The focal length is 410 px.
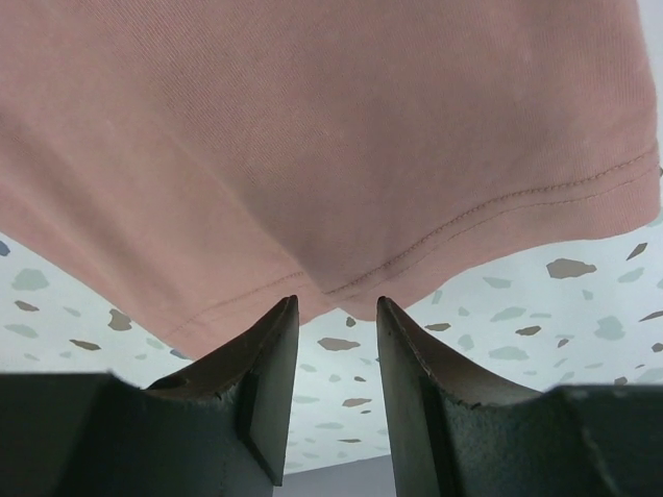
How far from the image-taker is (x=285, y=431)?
0.114 meters

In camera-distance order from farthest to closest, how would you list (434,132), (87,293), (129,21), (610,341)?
(610,341) → (87,293) → (434,132) → (129,21)

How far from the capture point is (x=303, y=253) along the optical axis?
0.168 metres

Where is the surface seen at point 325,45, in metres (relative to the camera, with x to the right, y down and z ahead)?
(-0.002, -0.056, 0.113)

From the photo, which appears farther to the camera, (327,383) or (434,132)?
(327,383)

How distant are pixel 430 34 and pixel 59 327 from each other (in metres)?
0.222

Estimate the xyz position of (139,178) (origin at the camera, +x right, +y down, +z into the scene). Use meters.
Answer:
(-0.068, -0.025, 0.146)

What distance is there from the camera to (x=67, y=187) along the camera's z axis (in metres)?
0.148

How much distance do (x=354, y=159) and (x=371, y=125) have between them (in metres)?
0.014

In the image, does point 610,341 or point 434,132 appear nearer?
point 434,132

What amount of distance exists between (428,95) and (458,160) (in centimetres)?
2.7

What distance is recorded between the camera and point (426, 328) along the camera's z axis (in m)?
0.213

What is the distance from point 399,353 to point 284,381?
0.033m

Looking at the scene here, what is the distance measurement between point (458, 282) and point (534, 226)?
4.6 cm

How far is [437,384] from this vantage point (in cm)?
7.1

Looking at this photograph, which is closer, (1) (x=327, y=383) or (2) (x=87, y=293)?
(2) (x=87, y=293)

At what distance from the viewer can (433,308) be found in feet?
0.657

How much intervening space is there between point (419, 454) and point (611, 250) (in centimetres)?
14.8

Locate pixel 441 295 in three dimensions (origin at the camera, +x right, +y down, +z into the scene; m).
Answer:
(0.052, 0.022, 0.193)

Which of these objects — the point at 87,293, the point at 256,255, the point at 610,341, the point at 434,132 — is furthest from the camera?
the point at 610,341

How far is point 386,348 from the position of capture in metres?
0.118

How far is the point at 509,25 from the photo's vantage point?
0.357ft

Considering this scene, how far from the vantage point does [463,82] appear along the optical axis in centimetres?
12.0
